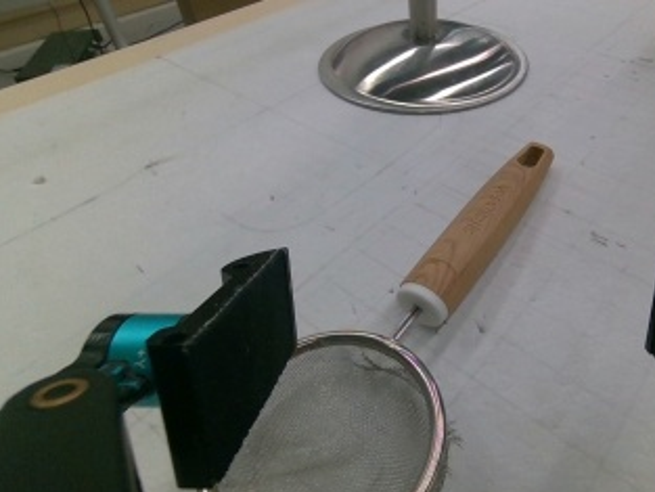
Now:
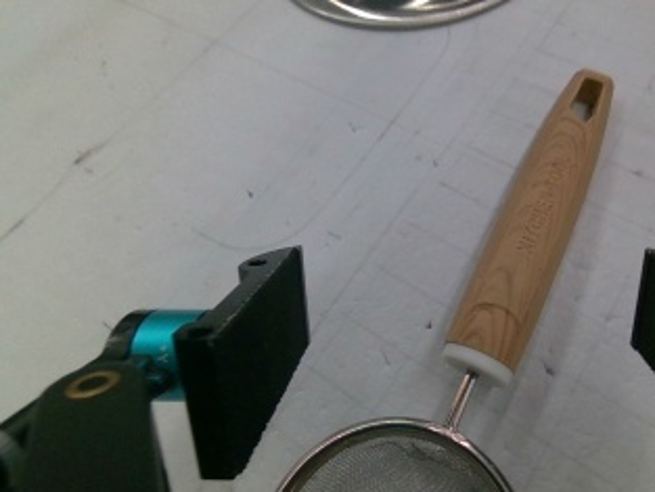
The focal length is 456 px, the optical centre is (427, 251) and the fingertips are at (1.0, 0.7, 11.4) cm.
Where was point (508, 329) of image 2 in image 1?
[447, 276]
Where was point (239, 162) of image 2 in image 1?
[268, 178]
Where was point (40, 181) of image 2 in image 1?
[116, 175]
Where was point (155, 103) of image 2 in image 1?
[215, 138]
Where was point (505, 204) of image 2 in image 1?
[460, 213]
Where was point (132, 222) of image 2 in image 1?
[178, 206]
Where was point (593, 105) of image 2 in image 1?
[535, 163]
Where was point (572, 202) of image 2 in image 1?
[509, 212]
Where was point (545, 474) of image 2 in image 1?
[466, 397]
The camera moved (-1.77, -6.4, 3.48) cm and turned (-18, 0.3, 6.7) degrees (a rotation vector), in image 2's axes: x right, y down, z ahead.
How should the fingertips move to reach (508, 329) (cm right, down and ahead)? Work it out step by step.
In image 1: (447, 276)
Lens distortion: small
With the camera's turn undone = (447, 276) rotated by (18, -0.3, -6.7) degrees = (439, 128)
Shift in y = 128 − 329 = -201 px
Pixels from centre = 128 − 251 = -123 px
Depth = (focal length × move down − pixels from centre × move ahead) ÷ shift = (456 × (-6.4) − (-123) × 3.48) ÷ (-201) = (-2918.4 − (-428.04)) ÷ (-201) = -2490.36 ÷ (-201) = 12.4 cm
Right of the camera = (x − centre x) × depth ÷ focal length = (508 − 427) × 12.4 ÷ 456 = 2.2 cm
Down from the camera = (y − centre y) × depth ÷ focal length = (329 − 251) × 12.4 ÷ 456 = 2.1 cm
Offset = (right, down, depth) − fingertips = (2.2, 2.1, 12.4) − (1.0, 0.7, 11.4) = (1.2, 1.4, 1.0) cm
Between the fingers? maybe
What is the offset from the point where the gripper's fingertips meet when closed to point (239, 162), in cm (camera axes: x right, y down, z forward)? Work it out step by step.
In image 1: (268, 178)
Lens distortion: small
With the camera's turn undone = (268, 178) rotated by (18, -0.3, -6.7) degrees = (232, 40)
Shift in y = 40 − 162 = -122 px
Pixels from centre = 40 − 251 = -211 px
Depth = (focal length × move down − pixels from centre × move ahead) ÷ shift = (456 × (-6.4) − (-211) × 3.48) ÷ (-122) = (-2918.4 − (-734.28)) ÷ (-122) = -2184.12 ÷ (-122) = 17.9 cm
Right of the camera = (x − centre x) × depth ÷ focal length = (239 − 427) × 17.9 ÷ 456 = -7.4 cm
Down from the camera = (y − centre y) × depth ÷ focal length = (162 − 251) × 17.9 ÷ 456 = -3.5 cm
Offset = (right, down, depth) − fingertips = (-7.4, -3.5, 17.9) − (1.0, 0.7, 11.4) = (-8.4, -4.2, 6.5) cm
Between the fingers? no
